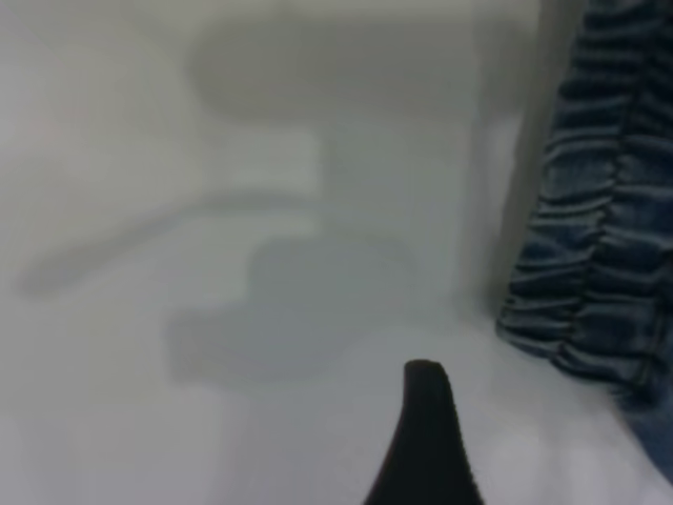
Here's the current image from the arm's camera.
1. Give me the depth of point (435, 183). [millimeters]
About 276 millimeters
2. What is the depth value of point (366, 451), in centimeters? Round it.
About 28 centimeters
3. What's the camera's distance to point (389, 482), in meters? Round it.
About 0.08 meters
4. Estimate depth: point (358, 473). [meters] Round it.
About 0.28 meters
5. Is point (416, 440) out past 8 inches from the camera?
No
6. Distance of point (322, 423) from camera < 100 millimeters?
No
